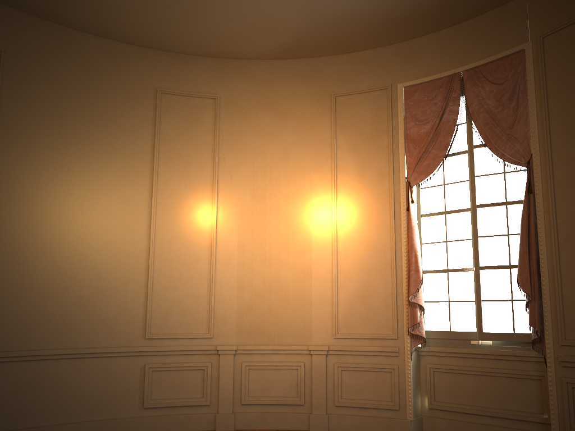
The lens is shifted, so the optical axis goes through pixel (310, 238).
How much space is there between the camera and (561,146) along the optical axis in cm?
435

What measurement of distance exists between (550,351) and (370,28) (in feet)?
12.1

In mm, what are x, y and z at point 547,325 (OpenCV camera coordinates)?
(2048, 751, 4307)

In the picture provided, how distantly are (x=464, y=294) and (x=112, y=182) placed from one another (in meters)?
3.91

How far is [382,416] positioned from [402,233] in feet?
6.29

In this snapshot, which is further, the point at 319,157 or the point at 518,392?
the point at 319,157

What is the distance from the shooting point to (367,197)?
5531 mm

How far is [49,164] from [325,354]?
347cm

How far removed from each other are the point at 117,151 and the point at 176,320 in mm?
1954

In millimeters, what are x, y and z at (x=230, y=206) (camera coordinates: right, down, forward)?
(-918, -370, 5716)

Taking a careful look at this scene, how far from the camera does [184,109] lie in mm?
5778

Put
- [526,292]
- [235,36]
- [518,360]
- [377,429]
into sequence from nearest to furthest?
[526,292], [518,360], [377,429], [235,36]

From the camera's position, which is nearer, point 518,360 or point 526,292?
point 526,292

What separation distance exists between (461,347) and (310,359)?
5.21ft

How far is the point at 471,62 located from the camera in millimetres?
5114

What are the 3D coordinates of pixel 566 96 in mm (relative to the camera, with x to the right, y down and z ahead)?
(2241, -1244, 4353)

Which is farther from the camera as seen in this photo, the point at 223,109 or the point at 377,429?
the point at 223,109

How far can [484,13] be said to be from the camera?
508 cm

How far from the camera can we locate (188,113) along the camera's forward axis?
578 cm

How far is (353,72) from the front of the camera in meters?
5.80

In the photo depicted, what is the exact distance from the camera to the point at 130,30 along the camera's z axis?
5377mm

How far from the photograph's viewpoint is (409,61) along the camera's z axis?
218 inches

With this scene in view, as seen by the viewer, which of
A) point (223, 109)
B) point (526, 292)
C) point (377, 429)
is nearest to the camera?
point (526, 292)
